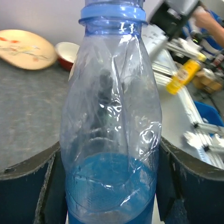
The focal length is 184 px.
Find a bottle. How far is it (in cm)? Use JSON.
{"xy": [110, 140], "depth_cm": 8.4}
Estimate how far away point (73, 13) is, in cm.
64.9
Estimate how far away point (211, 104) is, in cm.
283.7
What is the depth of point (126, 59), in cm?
8.7
